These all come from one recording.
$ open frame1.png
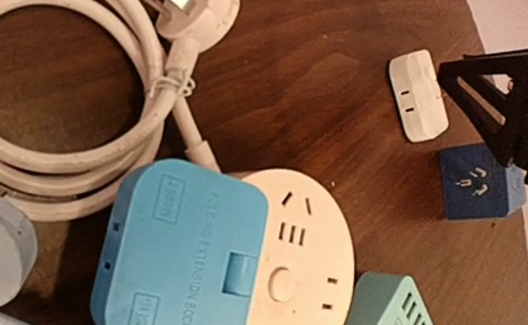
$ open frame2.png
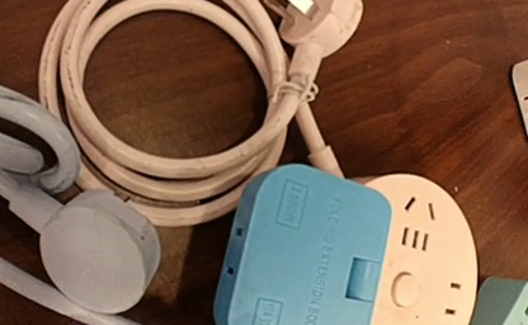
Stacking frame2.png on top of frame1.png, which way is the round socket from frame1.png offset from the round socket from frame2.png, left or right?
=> Left
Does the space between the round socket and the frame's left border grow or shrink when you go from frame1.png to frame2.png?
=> Grow
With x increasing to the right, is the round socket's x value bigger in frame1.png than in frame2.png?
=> No
